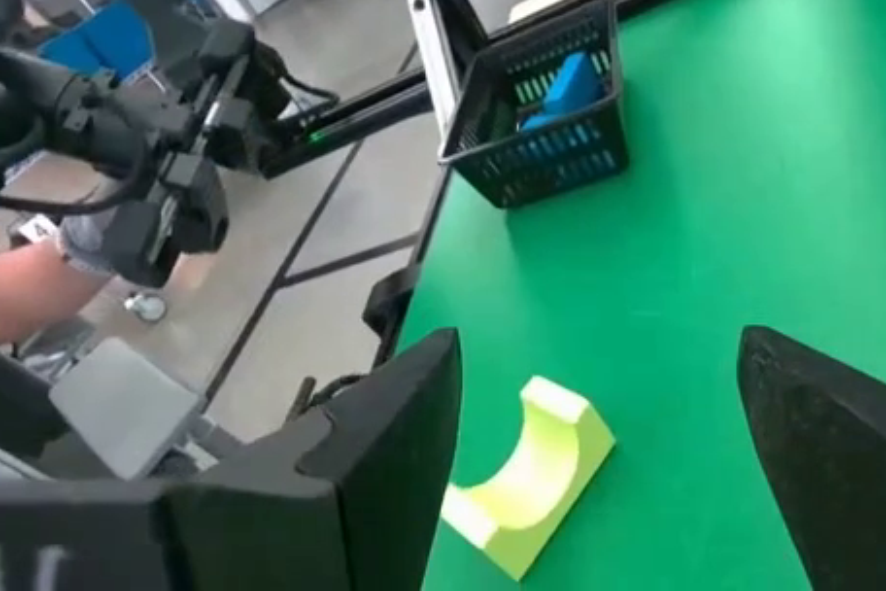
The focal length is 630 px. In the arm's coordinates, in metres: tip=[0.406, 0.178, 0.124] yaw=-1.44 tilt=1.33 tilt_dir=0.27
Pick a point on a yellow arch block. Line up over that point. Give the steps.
Yellow arch block: pixel (529, 475)
Where the gripper would land: below the image
Gap right in the image ≈ -0.071 m
Gap up in the image ≈ 0.055 m
Image right, in the arm's axes = (cos(yaw), sin(yaw)) = (cos(-1.44), sin(-1.44)) = (0.130, -0.991)
Image up, in the arm's axes = (-sin(yaw), cos(yaw)) = (0.991, 0.130)
Move = gap right · image right + gap up · image up = -0.071 · (0.130, -0.991) + 0.055 · (0.991, 0.130) = (0.045, 0.078) m
New position = tip + move = (0.406, 0.178) + (0.045, 0.078) = (0.451, 0.256) m
Distance to move = √(0.045² + 0.078²) = 0.090 m
Already lined up (within 0.02 m)? 0.090 ≥ 0.02, so no
